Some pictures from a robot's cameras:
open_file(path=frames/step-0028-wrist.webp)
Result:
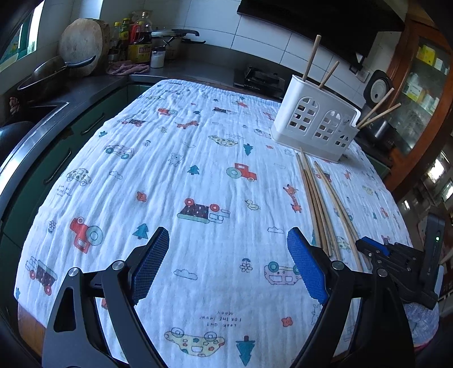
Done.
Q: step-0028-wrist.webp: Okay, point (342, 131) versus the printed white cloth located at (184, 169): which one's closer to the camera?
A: the printed white cloth located at (184, 169)
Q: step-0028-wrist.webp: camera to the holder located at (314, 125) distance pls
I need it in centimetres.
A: ~31.0 cm
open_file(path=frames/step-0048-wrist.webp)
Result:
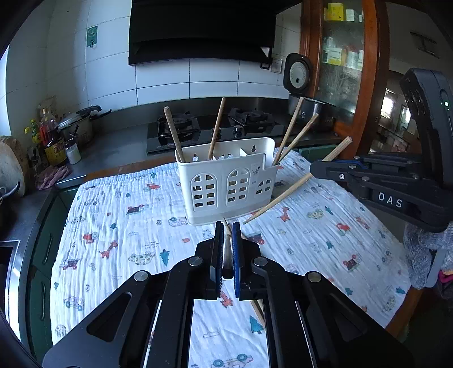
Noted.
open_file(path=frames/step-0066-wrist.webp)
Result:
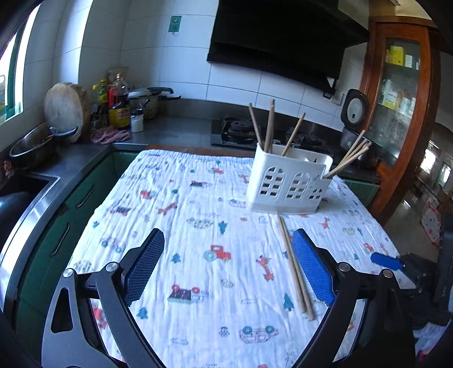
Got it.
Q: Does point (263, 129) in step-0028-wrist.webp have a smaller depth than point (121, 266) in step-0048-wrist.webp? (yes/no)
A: no
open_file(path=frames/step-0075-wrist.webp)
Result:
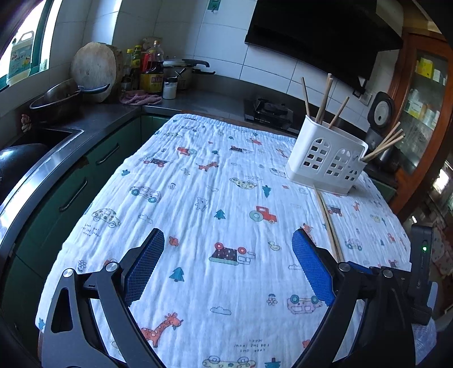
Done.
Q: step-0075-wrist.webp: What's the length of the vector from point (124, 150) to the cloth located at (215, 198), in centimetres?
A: ~51.7 cm
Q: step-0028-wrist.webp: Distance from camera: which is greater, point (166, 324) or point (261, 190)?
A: point (261, 190)
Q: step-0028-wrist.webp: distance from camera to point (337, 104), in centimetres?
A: ~26.6 cm
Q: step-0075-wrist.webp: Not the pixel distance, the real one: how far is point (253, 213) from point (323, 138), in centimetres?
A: ~20.4 cm
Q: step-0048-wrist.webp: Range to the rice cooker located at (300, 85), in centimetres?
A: ~103.5 cm
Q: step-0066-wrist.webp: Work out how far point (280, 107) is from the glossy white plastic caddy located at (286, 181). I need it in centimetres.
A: ~94.8 cm
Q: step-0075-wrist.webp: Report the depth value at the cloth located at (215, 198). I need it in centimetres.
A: ~27.8 cm
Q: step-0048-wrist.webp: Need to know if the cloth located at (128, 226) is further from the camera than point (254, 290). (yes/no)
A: yes
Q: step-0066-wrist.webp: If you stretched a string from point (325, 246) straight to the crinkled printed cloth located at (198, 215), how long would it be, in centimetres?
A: ~28.4 cm
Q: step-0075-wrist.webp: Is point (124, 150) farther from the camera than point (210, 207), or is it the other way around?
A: point (124, 150)
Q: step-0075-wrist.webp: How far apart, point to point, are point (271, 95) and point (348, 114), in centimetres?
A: ~63.5 cm
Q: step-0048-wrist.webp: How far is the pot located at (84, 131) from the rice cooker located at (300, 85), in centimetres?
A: ~139.9 cm
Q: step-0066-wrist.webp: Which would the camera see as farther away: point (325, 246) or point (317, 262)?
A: point (325, 246)
